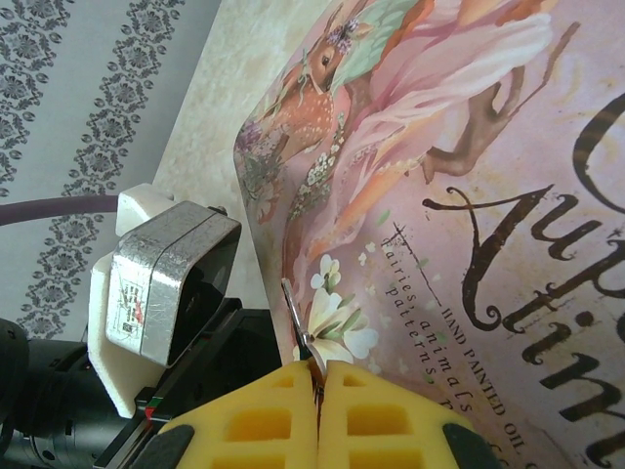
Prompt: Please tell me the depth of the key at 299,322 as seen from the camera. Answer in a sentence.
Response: In this image, the depth of the key at 299,322 is roughly 12.4 centimeters.

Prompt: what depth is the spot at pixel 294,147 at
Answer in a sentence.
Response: The range from the camera to the spot at pixel 294,147 is 14.9 centimeters.

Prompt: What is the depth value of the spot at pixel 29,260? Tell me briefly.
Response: The depth of the spot at pixel 29,260 is 61.1 centimeters.

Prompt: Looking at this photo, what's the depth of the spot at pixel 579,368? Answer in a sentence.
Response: The camera sees the spot at pixel 579,368 at a depth of 6.5 centimeters.

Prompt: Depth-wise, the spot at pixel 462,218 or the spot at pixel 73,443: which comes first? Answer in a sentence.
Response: Of the spot at pixel 462,218 and the spot at pixel 73,443, the camera is closer to the spot at pixel 462,218.

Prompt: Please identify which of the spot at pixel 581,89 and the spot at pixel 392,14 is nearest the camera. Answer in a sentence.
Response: Checking the spot at pixel 581,89 against the spot at pixel 392,14, the one with less depth is the spot at pixel 581,89.

